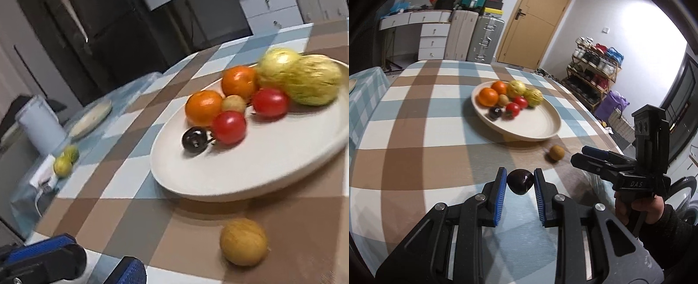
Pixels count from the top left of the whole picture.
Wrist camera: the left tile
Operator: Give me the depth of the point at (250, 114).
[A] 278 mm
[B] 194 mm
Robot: A
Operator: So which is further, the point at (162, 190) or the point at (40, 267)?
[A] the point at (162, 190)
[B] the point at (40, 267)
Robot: A
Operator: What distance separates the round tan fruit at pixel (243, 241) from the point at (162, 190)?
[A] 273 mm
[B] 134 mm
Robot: B
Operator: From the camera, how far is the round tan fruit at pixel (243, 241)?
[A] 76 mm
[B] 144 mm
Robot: B
